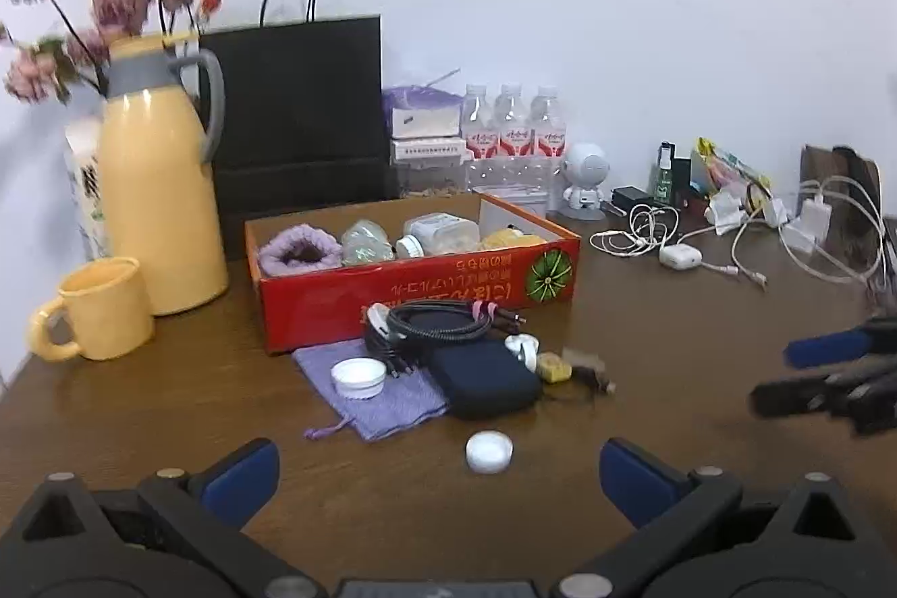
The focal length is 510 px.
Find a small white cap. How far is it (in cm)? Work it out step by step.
Pixel: (490, 447)
Edges: (466, 452), (511, 452)
Apparent size = 511 - 466 = 45 px
Real size ≈ 2.9 cm
Depth = focal length × real size / apparent size = 510 × 2.9 / 45 = 32.9 cm
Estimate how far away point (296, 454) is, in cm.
32.2
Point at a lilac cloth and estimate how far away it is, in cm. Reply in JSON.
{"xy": [411, 399], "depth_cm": 36.7}
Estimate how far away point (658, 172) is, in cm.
88.3
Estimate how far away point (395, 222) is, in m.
0.65
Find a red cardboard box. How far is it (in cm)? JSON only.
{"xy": [310, 308], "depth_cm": 42.2}
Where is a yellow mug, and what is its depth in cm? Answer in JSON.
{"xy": [104, 302], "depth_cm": 40.1}
